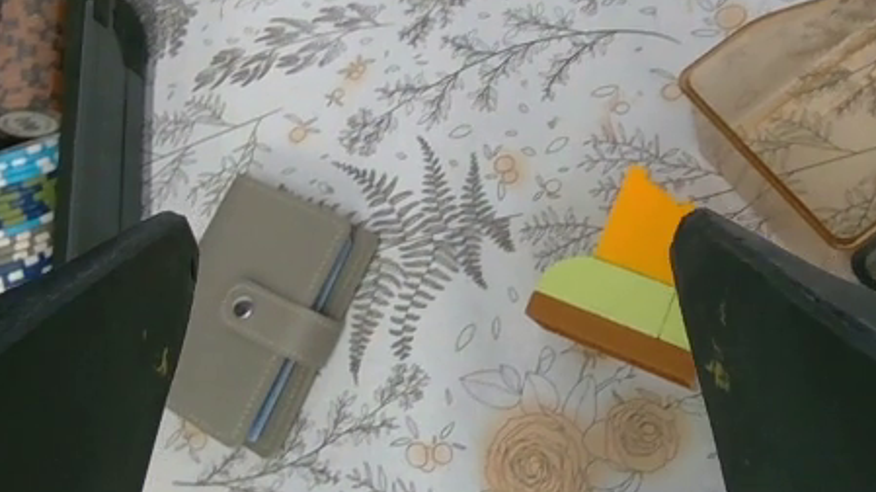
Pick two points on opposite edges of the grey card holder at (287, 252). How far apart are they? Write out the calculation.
True span ≈ 10.3 cm
Edge pixels: (208, 432), (307, 202)
Apparent span = sqrt((307 - 208)^2 + (432 - 202)^2) = 250 px
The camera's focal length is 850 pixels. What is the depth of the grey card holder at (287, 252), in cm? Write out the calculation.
Distance from the camera = focal length * true span / apparent span = 850 * 10.3 / 250 = 35.0 cm
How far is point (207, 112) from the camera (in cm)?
43.5
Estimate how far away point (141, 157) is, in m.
0.427
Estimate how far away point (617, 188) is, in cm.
35.0
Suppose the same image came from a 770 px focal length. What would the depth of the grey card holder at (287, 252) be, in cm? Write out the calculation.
Distance from the camera = focal length * true span / apparent span = 770 * 10.3 / 250 = 31.7 cm
